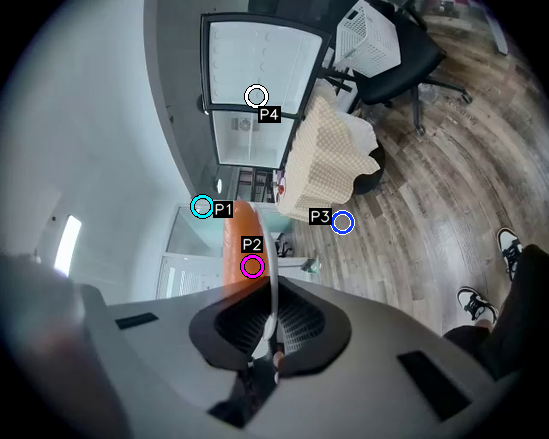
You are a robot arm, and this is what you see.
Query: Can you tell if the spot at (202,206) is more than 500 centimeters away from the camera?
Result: no
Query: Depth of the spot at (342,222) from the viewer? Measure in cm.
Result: 119.7 centimeters
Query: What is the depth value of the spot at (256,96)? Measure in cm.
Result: 39.3 centimeters
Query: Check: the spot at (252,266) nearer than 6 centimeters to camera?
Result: no
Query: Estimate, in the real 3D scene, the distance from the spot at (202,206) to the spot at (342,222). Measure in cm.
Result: 208.7 centimeters
